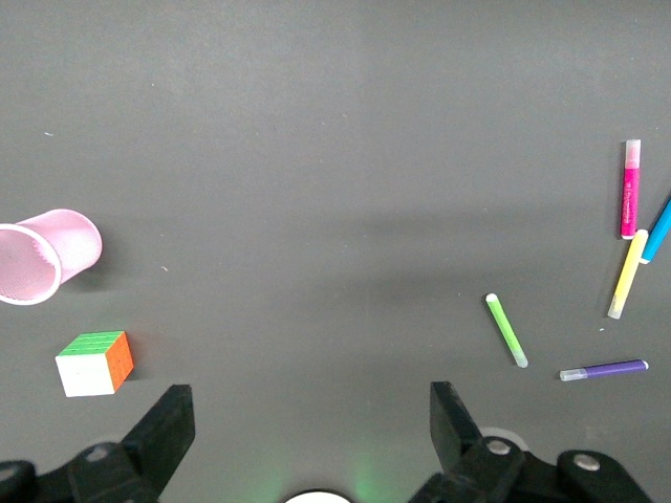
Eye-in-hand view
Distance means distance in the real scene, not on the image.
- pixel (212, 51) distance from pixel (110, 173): 19.1 centimetres
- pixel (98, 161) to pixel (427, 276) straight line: 44.2 centimetres
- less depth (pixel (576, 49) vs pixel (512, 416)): pixel (576, 49)
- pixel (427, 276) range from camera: 55.8 centimetres
